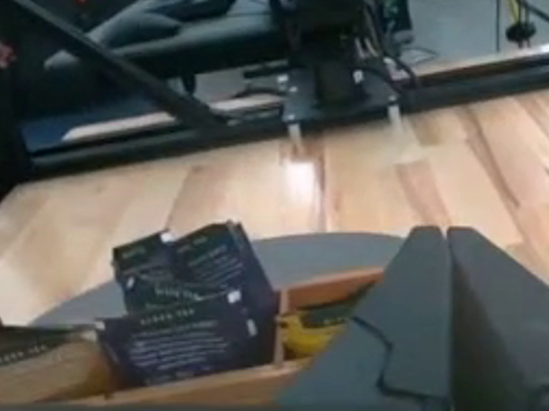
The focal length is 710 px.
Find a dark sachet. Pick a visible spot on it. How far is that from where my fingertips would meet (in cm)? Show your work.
Where the fingertips would meet: at (445, 260), depth ≈ 10.9 cm
Dark sachet: at (192, 340), depth ≈ 32.1 cm
Forward = object depth − fingertip depth = 32.1 − 10.9 = 21.2 cm
Right of the fingertips ≈ -9.4 cm
Down from the fingertips ≈ 7.3 cm
Distance = √(forward² + right² + down²) = √(21.2² + (-9.4)² + 7.3²) = 24.3 cm
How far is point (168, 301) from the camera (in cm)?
33.5
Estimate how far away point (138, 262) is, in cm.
34.3
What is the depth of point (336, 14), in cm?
71.9
